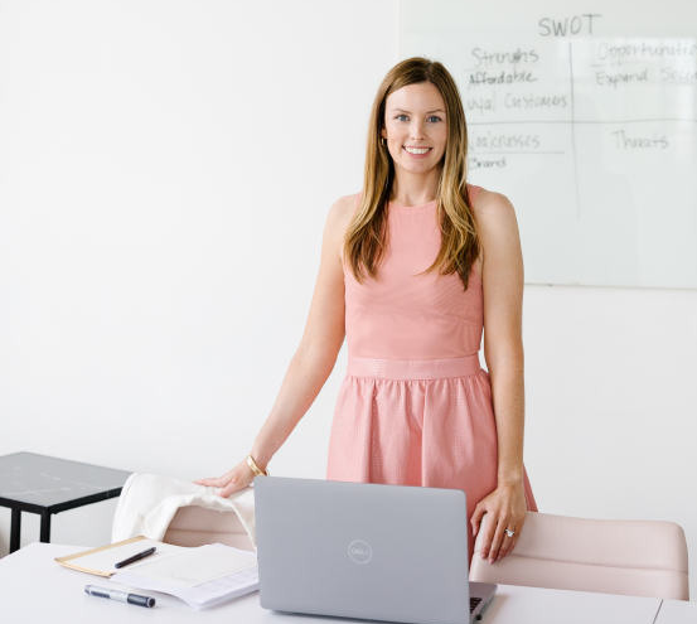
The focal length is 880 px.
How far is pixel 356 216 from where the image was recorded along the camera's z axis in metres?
1.83

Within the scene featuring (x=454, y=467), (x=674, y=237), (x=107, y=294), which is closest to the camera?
(x=454, y=467)

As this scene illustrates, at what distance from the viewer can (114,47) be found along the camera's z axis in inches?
121

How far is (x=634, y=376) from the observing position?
2723 millimetres

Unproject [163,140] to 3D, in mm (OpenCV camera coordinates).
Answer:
(-646, -598, 3061)

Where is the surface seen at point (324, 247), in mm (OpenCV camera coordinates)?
(-51, -137, 1873)

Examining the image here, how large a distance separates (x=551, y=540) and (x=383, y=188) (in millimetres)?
782

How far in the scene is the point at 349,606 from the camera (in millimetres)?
1233

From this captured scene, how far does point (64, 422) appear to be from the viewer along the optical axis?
3.26 m

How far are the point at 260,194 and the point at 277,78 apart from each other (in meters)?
0.39

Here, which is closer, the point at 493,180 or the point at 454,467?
the point at 454,467

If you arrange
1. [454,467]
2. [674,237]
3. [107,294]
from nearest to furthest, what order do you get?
[454,467] < [674,237] < [107,294]

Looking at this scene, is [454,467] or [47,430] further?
[47,430]

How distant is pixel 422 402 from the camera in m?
1.74

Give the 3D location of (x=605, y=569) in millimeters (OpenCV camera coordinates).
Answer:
(452, 452, 1536)

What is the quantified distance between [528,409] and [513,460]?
3.67 feet

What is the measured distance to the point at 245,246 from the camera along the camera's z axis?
301cm

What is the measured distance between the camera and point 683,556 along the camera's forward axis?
59.1 inches

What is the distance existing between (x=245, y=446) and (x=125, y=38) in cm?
149

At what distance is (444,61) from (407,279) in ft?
4.26

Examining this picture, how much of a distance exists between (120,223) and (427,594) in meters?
2.25

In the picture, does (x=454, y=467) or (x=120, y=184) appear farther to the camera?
(x=120, y=184)

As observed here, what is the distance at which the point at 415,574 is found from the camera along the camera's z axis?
1195mm
